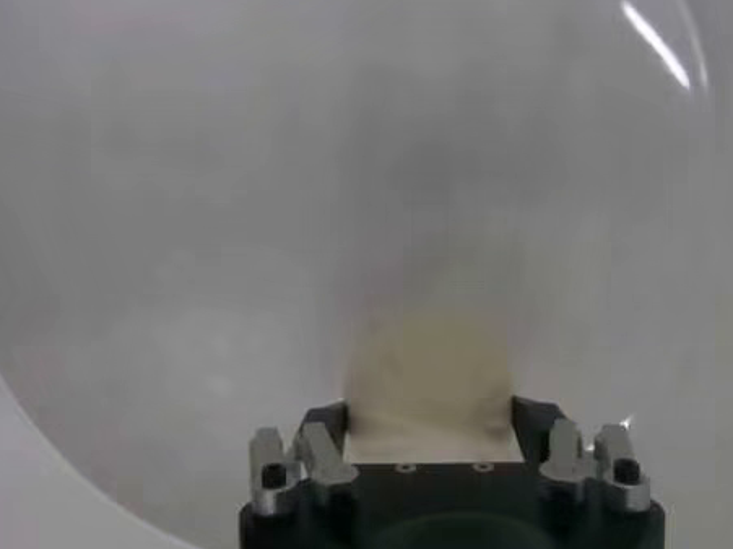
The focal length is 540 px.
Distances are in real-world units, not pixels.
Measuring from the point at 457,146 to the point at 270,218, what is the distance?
85 mm

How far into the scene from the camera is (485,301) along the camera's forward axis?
0.245 m

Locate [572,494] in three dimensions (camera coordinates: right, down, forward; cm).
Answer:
(5.8, 6.2, 14.4)

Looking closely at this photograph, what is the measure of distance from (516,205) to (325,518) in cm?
15.7

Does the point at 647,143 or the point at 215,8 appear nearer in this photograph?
the point at 215,8

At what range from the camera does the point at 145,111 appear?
0.687 feet

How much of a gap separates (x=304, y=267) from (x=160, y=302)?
0.059m

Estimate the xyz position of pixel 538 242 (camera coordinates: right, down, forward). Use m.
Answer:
(0.080, -0.015, 0.244)

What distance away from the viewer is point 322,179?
0.225 meters

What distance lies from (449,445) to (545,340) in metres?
0.072

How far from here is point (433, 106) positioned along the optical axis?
22.8 centimetres

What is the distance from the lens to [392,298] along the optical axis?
237mm

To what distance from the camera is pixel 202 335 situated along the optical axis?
22.5 cm

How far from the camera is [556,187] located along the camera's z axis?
0.791ft

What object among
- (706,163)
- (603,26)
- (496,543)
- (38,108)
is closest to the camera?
(496,543)

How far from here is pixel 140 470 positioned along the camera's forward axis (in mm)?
216

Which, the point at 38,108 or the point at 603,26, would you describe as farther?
the point at 603,26

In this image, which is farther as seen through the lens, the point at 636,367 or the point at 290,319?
the point at 636,367

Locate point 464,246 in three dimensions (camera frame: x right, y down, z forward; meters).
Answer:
(0.044, -0.013, 0.239)

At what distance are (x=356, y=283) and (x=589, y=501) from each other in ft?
0.413

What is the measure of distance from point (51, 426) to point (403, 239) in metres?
0.154

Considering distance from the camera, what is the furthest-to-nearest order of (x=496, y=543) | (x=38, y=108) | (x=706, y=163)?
(x=706, y=163), (x=38, y=108), (x=496, y=543)

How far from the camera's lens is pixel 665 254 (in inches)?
10.02
